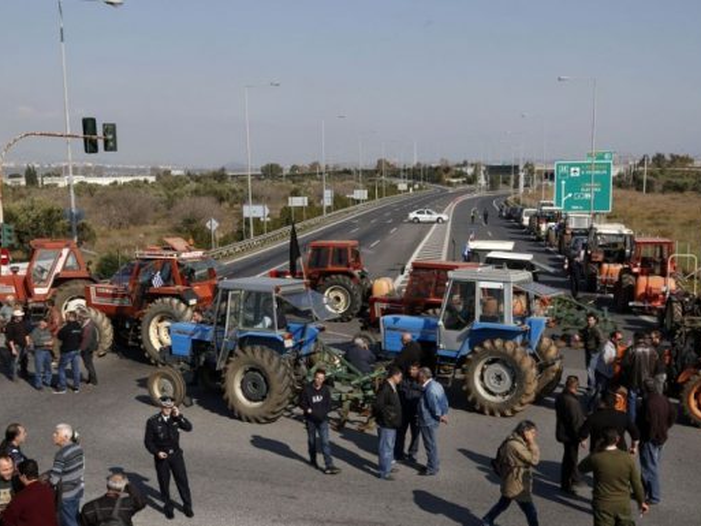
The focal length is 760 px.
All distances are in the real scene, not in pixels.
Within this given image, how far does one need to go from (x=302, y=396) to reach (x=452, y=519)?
242 cm

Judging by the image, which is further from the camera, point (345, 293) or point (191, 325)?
point (345, 293)

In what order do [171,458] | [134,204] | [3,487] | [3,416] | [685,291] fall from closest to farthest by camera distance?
[3,487] < [171,458] < [3,416] < [685,291] < [134,204]

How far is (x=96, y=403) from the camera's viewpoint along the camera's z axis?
1304 cm

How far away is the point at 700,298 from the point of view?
55.7ft

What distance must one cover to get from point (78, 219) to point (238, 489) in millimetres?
17831

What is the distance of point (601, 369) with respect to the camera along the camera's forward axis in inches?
467

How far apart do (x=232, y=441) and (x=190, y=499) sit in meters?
2.41

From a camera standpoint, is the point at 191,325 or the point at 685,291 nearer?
the point at 191,325

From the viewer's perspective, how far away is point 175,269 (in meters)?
16.6

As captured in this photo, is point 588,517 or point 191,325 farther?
point 191,325

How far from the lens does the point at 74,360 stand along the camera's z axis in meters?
13.7

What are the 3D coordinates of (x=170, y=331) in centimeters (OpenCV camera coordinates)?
(-315, 119, 1328)

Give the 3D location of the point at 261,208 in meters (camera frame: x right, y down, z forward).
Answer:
(-5.01, -3.08, 42.88)

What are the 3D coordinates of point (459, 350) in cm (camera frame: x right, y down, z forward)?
(179, 143, 1248)

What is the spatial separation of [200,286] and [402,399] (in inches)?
320

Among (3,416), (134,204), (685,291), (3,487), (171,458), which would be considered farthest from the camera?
(134,204)

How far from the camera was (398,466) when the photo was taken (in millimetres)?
10250

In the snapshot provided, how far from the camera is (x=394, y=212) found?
72.0 meters

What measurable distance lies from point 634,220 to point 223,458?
4789cm

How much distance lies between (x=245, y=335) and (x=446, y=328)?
10.8 ft

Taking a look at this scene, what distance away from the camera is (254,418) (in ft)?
38.4

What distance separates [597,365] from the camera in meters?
11.9
